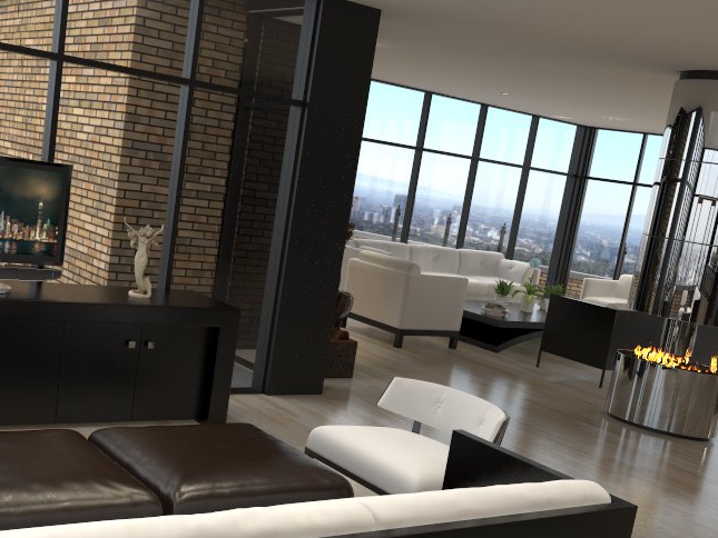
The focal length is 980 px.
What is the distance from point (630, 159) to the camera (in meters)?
14.2

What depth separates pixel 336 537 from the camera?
240 centimetres

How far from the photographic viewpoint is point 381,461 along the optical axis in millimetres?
4264

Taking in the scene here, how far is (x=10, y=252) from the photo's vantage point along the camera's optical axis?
5245 mm

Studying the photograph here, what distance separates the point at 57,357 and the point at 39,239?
0.65 m

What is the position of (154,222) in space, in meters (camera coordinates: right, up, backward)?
(-1.31, 0.29, -6.27)

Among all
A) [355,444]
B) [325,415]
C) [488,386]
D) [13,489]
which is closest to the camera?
[13,489]

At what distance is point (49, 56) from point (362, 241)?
6643 mm

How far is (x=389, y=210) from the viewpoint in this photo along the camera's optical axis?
12576 mm

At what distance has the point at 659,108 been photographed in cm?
1070

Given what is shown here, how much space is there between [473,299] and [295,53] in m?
6.26

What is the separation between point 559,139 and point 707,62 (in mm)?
7000

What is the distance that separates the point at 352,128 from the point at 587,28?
165cm

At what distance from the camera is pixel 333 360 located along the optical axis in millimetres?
7818

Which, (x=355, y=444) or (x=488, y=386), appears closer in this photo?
(x=355, y=444)

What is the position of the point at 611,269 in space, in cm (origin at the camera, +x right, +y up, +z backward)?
(360, -3, -1435)

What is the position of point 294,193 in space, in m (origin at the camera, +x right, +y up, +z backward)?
(-0.44, 0.51, -6.78)

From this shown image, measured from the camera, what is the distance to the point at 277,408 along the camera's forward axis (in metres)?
6.59

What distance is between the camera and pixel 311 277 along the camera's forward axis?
22.9 ft

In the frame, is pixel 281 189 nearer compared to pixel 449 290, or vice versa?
pixel 281 189

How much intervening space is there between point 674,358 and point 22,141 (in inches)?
200

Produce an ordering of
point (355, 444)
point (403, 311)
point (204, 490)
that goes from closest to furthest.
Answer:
point (204, 490) < point (355, 444) < point (403, 311)

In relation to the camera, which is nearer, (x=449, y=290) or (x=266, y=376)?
(x=266, y=376)
